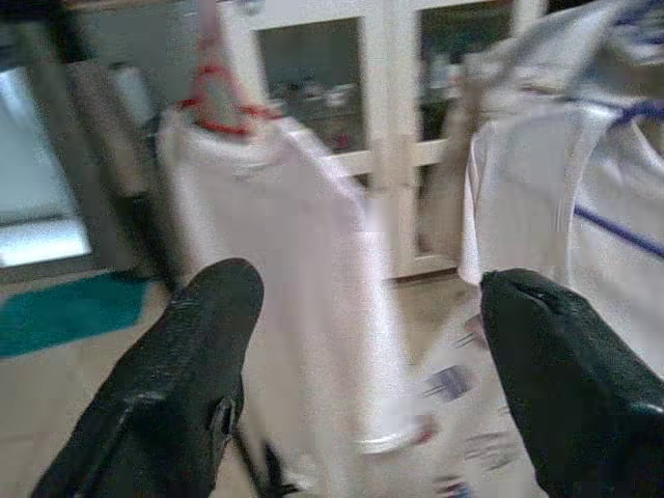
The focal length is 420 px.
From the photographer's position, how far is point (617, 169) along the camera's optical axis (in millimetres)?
324

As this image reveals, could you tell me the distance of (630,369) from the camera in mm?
61

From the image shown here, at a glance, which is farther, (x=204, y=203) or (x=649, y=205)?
(x=204, y=203)

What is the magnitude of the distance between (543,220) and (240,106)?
0.873ft

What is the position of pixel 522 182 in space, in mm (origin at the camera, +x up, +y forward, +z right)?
(57, 361, 159)

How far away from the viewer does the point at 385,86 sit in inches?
39.61

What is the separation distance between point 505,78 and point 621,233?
0.765 ft

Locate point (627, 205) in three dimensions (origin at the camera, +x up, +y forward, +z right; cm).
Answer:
(3.2, 31.9, 22.1)

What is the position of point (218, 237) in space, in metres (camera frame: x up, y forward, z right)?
(0.012, 0.442, -0.123)

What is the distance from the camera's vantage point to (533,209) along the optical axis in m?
0.356

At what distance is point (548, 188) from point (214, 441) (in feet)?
1.103

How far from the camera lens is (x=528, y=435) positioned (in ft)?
0.254

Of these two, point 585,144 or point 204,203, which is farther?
point 204,203

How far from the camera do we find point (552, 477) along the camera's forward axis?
0.071 m

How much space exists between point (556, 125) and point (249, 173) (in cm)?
25.2

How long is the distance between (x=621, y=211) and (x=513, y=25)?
0.852 m

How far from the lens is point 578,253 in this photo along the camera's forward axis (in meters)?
0.336

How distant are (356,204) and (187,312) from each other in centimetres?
24.1

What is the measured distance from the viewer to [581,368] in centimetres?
6.5

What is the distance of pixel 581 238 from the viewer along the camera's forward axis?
0.332 metres
